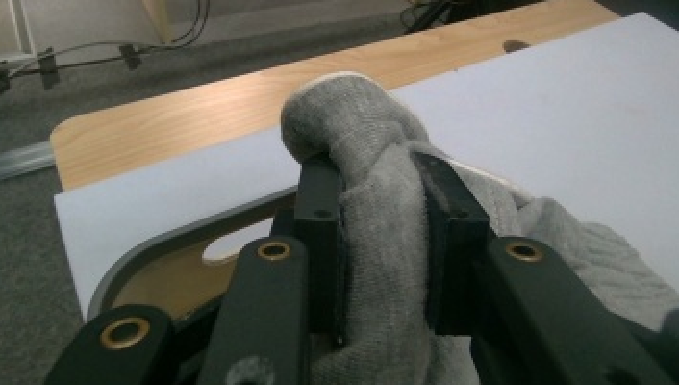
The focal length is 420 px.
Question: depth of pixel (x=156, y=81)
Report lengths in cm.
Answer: 142.0

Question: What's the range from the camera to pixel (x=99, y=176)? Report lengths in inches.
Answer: 13.3

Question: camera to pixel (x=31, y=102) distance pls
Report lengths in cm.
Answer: 128.7

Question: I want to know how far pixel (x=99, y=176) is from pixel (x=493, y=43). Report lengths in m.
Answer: 0.499

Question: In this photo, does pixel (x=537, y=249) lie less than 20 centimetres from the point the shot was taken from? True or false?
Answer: True.

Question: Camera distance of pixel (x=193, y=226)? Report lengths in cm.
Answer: 19.8

